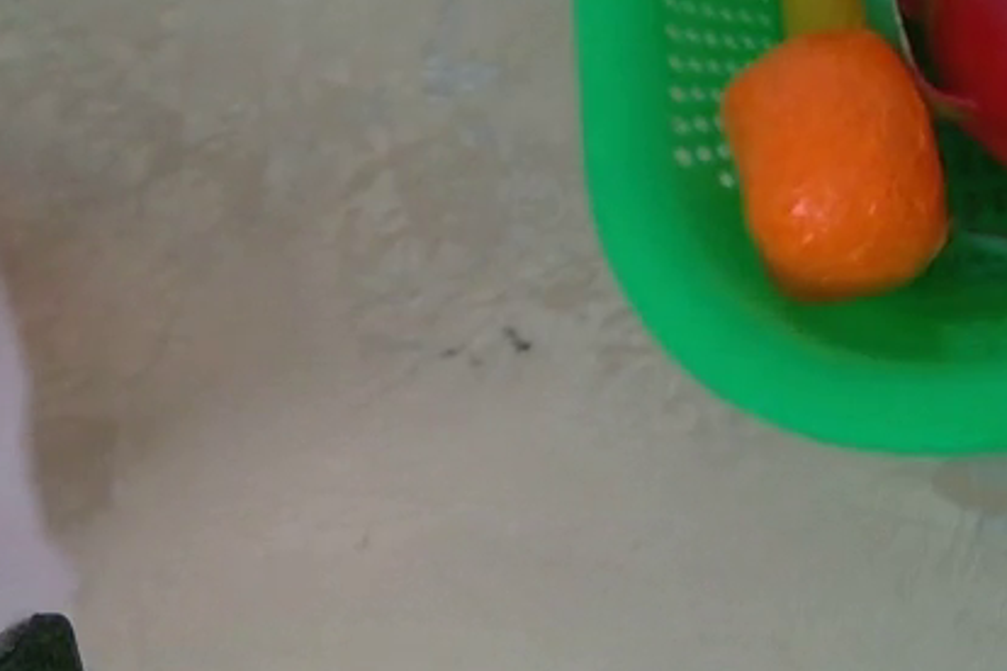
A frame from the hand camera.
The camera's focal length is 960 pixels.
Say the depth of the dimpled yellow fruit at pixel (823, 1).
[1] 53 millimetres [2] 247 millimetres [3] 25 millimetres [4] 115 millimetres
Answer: 2
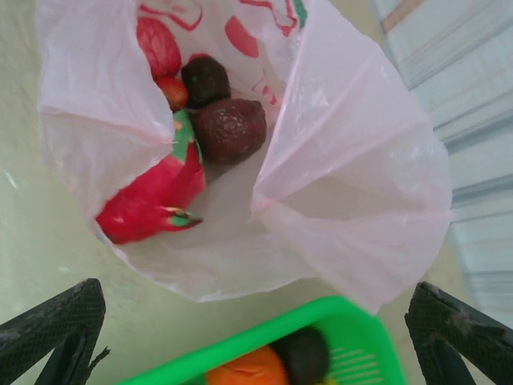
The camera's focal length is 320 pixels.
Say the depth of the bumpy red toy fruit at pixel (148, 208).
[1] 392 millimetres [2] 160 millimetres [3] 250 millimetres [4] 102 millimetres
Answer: 3
